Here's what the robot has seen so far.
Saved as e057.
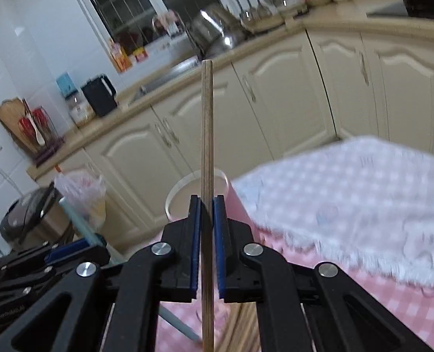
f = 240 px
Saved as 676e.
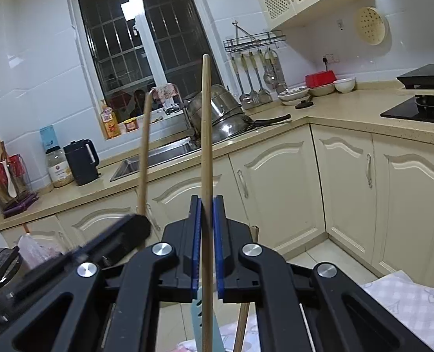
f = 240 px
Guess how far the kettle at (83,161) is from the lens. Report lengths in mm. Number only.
1129
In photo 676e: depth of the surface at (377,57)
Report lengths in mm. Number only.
1024
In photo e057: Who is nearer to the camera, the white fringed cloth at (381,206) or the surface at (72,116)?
white fringed cloth at (381,206)
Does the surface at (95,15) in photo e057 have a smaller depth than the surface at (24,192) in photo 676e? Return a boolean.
false
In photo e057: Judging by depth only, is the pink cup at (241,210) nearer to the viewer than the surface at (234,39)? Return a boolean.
true
